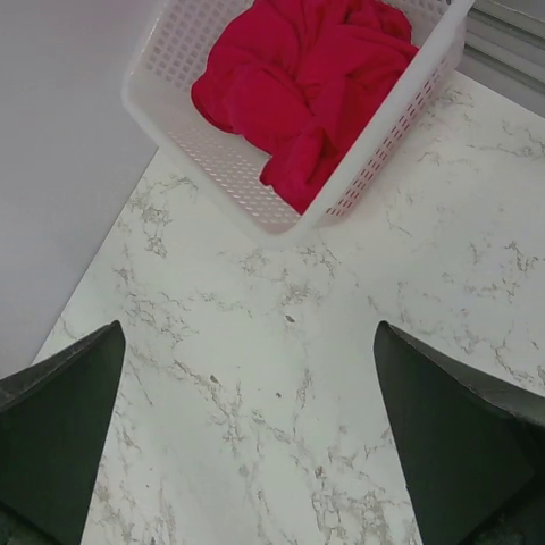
Looking at the image, how far left or right of the fingertips is the cloth located at [302, 70]? Use mm.
Maybe 54 millimetres right.
How far left or right of the fingertips is the basket located at [221, 161]? Use mm.
29 millimetres left, approximately.
By how much should the gripper move forward to bring its tips level with the basket located at [221, 161]? Use mm.
Around 313 millimetres forward.
Would a 700 millimetres advance of the TCP along its approach vector fall short of the cloth located at [302, 70]?
No
